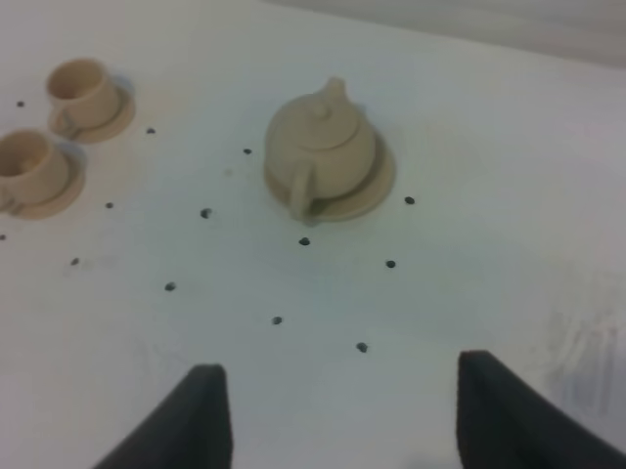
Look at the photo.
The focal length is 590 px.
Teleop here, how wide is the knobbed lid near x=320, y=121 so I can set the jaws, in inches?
Just about 2.2 inches.
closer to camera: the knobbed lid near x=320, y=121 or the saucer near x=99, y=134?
The knobbed lid is nearer.
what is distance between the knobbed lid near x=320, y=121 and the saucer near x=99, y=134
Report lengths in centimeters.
They're about 22.2 centimeters apart.
